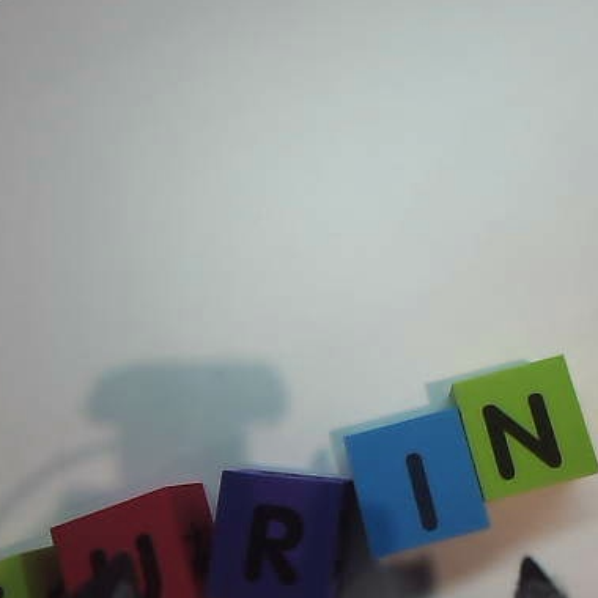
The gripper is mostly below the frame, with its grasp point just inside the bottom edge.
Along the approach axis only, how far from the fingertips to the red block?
About 0.130 metres.
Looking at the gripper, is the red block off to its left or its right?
Left.
